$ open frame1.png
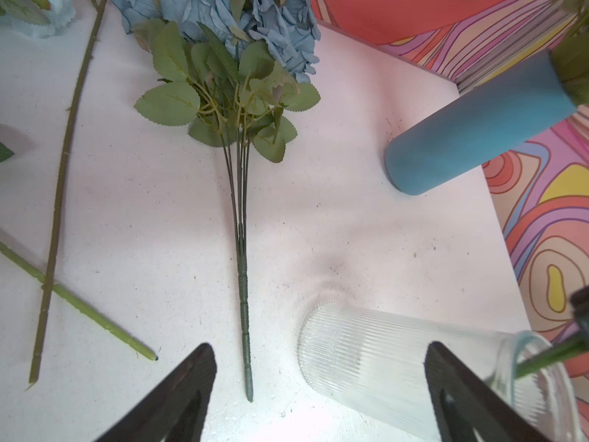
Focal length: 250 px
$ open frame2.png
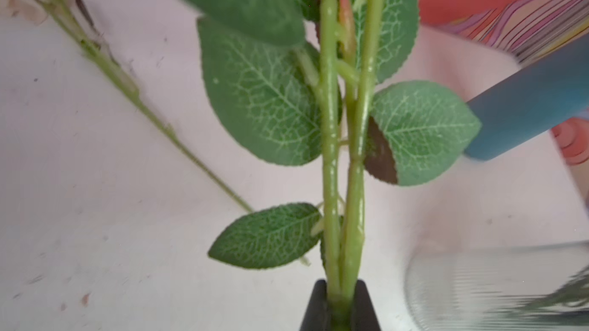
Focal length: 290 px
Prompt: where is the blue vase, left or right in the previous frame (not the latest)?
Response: right

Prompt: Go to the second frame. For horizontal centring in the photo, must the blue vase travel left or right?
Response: left

